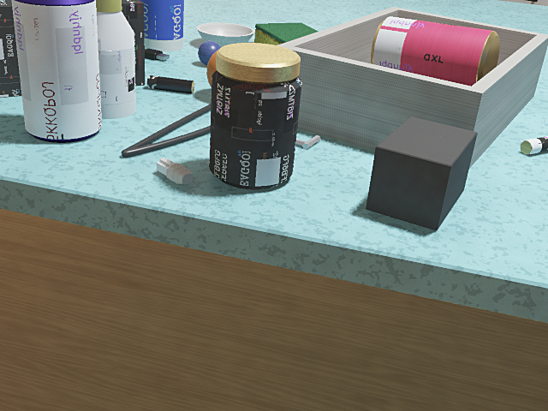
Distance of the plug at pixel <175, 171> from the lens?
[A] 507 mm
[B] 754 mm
[A] 507 mm
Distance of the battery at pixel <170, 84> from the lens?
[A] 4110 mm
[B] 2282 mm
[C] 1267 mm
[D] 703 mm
[D] 703 mm
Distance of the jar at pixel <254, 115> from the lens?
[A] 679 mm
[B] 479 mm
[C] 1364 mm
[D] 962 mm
[B] 479 mm
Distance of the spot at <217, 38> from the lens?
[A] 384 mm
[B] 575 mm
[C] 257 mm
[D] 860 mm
[D] 860 mm
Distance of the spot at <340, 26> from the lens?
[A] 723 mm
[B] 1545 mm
[A] 723 mm
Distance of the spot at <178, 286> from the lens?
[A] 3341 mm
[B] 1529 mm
[B] 1529 mm
